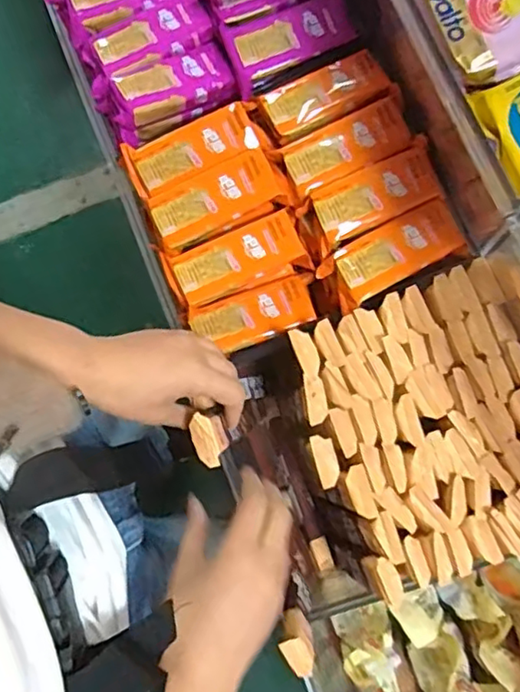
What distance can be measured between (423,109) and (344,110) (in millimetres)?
70

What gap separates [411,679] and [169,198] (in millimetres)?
548

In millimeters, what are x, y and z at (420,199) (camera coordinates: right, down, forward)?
(143, -131, 534)

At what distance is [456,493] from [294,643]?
17.5 cm

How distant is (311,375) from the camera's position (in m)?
0.52

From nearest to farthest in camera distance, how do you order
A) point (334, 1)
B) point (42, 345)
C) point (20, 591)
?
1. point (20, 591)
2. point (42, 345)
3. point (334, 1)

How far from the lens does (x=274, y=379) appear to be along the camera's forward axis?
2.120ft

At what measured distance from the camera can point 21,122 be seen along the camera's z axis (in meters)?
1.36

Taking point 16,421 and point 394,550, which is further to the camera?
point 394,550

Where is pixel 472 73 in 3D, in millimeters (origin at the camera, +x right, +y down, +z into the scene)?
(139, -178, 386)

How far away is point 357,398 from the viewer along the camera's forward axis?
516mm

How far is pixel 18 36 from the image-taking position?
1.45 m

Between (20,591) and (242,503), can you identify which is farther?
(242,503)

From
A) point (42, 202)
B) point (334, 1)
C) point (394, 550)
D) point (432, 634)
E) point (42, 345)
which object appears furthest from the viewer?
point (42, 202)

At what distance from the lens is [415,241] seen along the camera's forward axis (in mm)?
533

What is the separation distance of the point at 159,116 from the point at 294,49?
0.14 meters

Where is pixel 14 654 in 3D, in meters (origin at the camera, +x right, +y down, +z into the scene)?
(-0.119, 0.149, 0.298)

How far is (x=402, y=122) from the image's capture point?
53.6 centimetres

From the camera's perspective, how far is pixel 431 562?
513 mm

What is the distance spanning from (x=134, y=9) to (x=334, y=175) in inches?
10.32

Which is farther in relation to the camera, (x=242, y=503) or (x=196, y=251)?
(x=196, y=251)

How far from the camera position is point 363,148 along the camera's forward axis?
1.752ft

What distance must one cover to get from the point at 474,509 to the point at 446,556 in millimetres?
46
